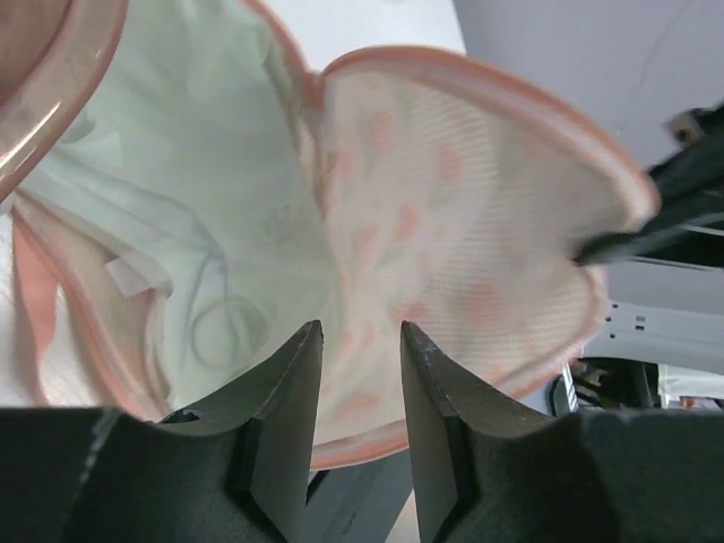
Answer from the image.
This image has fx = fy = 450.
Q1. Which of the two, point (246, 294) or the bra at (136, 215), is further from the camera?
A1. point (246, 294)

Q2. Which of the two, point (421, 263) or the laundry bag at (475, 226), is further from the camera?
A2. point (421, 263)

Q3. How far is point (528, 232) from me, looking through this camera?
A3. 17.5 centimetres

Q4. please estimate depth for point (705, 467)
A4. 3.1 centimetres

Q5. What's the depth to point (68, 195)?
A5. 25.0 centimetres

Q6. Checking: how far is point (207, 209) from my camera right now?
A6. 31.2 centimetres

